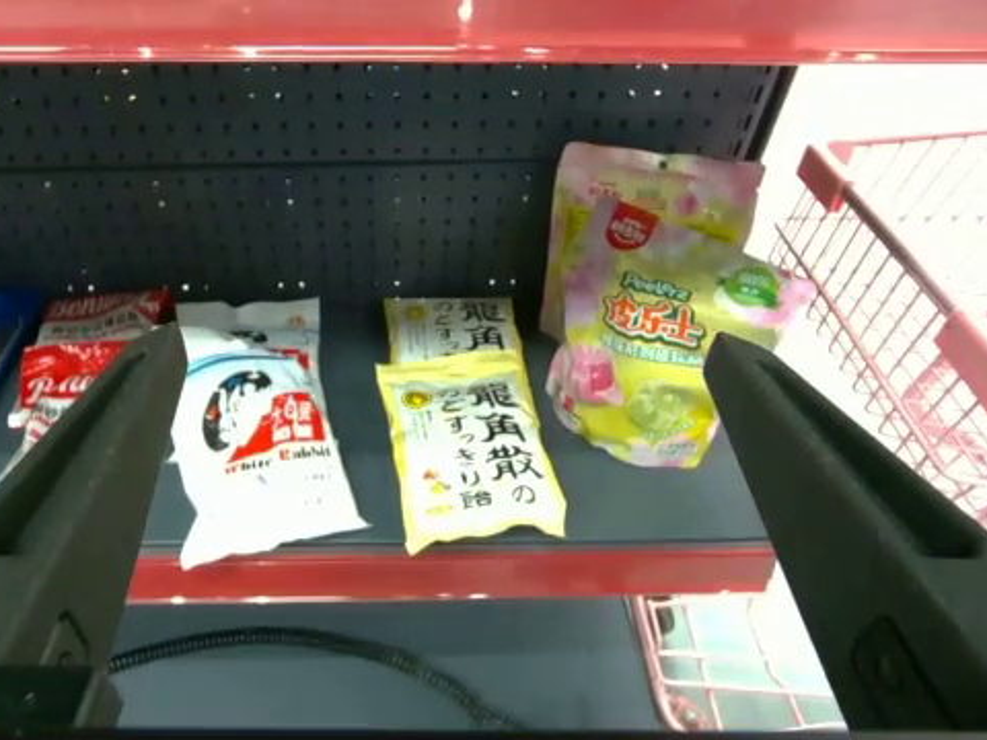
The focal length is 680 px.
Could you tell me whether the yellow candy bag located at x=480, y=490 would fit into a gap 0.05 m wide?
Nope.
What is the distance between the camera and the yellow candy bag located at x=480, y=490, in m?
Around 0.500 m.
